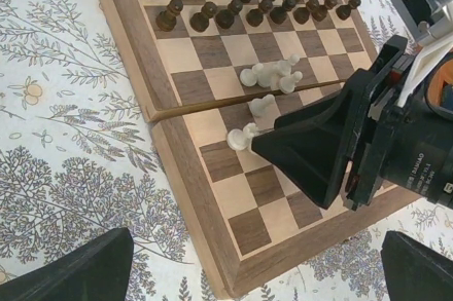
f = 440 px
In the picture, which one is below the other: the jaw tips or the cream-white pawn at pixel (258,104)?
The jaw tips

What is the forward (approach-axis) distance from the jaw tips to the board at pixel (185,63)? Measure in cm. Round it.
Roughly 22 cm

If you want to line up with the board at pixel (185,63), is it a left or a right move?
Left

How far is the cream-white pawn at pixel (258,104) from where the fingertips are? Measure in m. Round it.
Roughly 0.25 m

